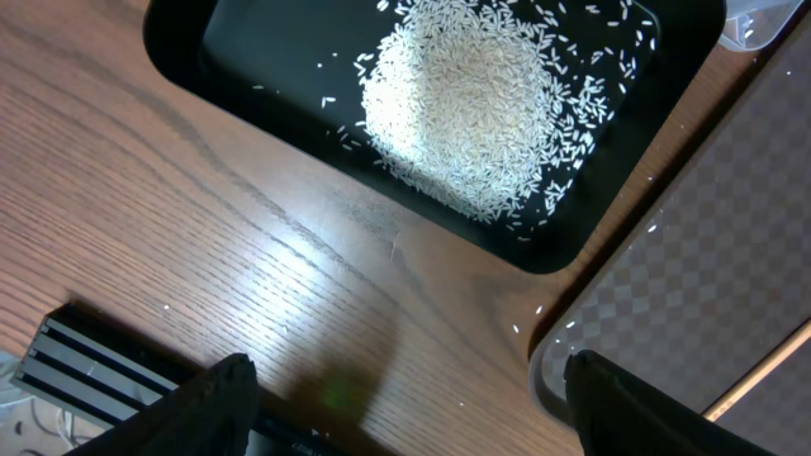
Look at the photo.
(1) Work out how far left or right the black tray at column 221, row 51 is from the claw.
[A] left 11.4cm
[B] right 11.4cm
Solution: A
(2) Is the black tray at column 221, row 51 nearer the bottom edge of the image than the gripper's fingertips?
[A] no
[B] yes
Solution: A
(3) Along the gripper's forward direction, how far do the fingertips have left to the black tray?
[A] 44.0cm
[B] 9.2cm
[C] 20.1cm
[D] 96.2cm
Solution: C
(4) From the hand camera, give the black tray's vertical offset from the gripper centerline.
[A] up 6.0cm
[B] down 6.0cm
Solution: A
